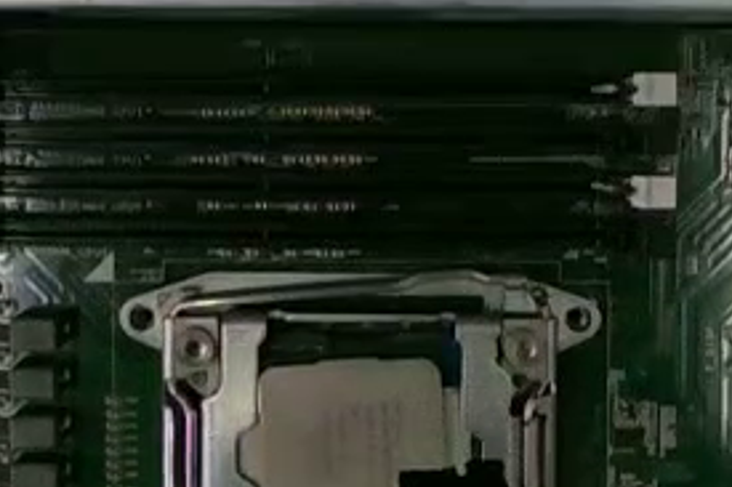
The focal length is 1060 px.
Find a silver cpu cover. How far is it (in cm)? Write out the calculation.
Pixel: (312, 384)
Endpoints: (161, 441), (552, 441)
Span in pixels = 552 - 161 = 391 px
True span: about 8.3 cm
Distance from the camera = focal length * true span / span in pixels = 1060 * 8.3 / 391 = 22.5 cm
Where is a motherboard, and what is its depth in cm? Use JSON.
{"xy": [22, 331], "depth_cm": 22.0}
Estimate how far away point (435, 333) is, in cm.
22.3
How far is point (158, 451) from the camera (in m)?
0.227
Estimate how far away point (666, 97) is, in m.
0.211
